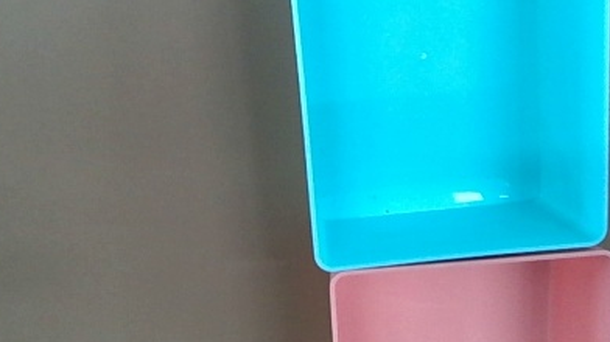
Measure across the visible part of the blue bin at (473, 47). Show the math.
Physical size ≈ 25.5 cm
Opposite edges: (298, 64), (608, 35)
Size in pixels = √((608 − 298)² + (64 − 35)²) = 311 px
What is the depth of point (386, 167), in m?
0.58
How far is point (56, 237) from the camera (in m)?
0.61
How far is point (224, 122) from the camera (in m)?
0.58
